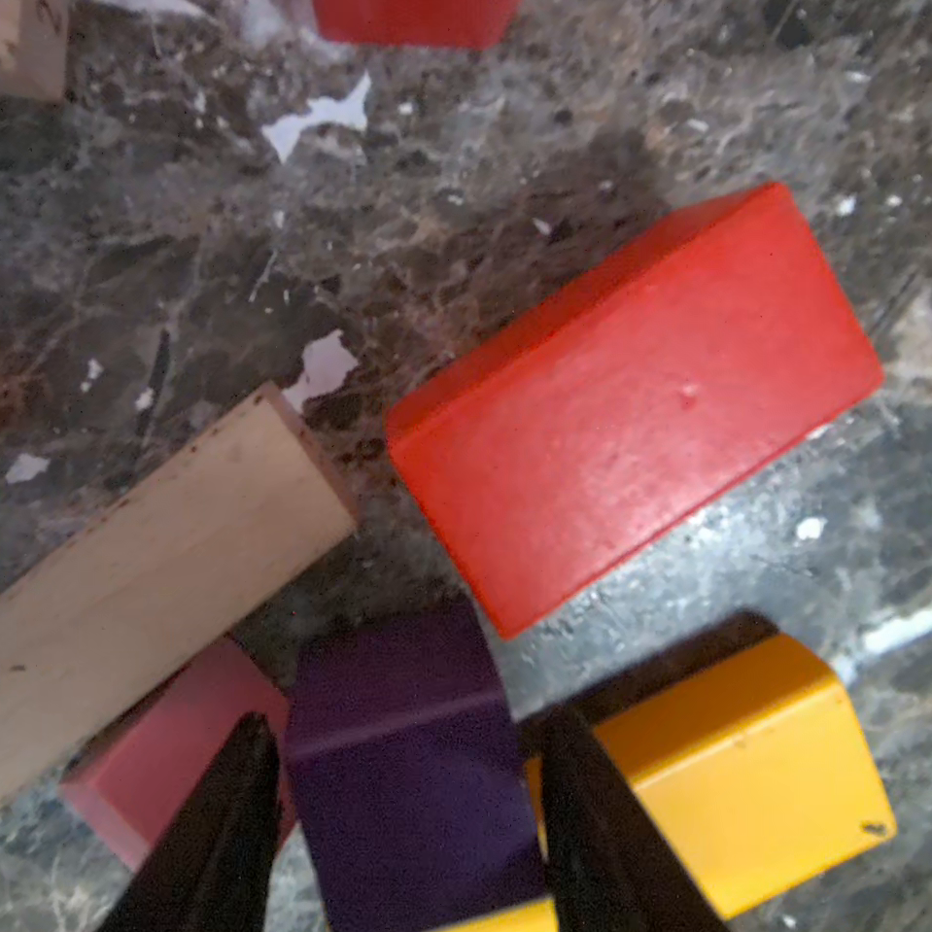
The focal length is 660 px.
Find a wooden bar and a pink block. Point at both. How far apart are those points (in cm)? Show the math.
Wooden bar: at (236, 516), depth ≈ 9.6 cm
Pink block: at (139, 771), depth ≈ 9.6 cm
Offset across the image ≈ 3.8 cm
Depth offset = 9.6 − 9.6 = 0.0 cm
Straight-line distance = √(offset across the image² + depth offset²) = √(3.8² + 0.0²) = 3.8 cm
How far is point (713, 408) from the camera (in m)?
0.083
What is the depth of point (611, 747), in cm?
11.0
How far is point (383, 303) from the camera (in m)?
0.109
